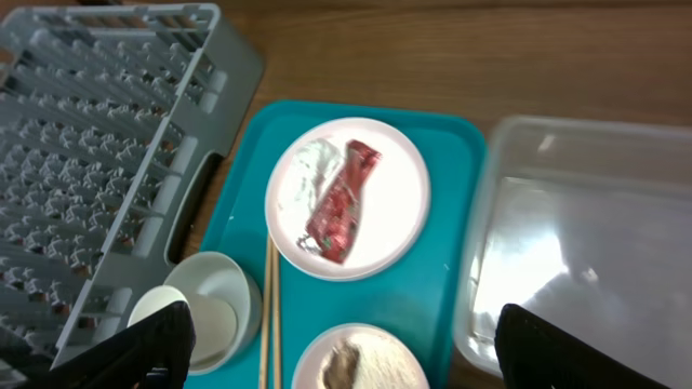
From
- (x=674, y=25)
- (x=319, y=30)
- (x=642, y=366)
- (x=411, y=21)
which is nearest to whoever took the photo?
(x=642, y=366)

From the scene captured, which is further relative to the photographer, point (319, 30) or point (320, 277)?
point (319, 30)

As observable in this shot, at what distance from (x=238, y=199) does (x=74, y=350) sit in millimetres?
226

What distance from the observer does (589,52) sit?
379 mm

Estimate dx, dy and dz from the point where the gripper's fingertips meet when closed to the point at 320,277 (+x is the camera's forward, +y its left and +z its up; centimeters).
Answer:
(26.5, 2.3, -5.1)

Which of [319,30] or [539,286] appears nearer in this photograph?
[539,286]

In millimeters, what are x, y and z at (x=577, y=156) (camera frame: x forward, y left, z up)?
(290, -196, 31)

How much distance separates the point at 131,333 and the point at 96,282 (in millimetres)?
354

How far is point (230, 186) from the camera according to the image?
450 millimetres

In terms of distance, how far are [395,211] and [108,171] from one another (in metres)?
0.444

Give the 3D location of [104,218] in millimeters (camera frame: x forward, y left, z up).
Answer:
(486, 334, -36)

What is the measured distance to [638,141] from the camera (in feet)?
0.819

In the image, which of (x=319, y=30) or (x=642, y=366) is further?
(x=319, y=30)

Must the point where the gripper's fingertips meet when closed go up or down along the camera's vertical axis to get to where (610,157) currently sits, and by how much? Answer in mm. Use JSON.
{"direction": "up", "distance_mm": 64}

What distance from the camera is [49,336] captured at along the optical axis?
0.432 m

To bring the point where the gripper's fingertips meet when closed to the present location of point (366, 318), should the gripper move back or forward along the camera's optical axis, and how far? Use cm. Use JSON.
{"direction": "forward", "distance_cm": 25.8}

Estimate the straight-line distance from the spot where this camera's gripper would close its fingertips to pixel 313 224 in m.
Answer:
0.282

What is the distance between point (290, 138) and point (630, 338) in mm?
398

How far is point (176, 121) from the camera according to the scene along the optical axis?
1.330 feet

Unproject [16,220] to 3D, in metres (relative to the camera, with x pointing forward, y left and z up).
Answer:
(0.542, 0.509, -0.044)

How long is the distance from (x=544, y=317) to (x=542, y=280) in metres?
0.032

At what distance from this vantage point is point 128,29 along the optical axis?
0.540 m

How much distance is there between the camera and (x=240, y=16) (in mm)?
581

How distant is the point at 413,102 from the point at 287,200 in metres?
0.193

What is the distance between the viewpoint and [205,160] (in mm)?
451

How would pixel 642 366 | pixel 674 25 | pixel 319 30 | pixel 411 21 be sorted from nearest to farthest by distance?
pixel 642 366 → pixel 674 25 → pixel 411 21 → pixel 319 30

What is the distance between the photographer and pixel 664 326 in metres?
0.278
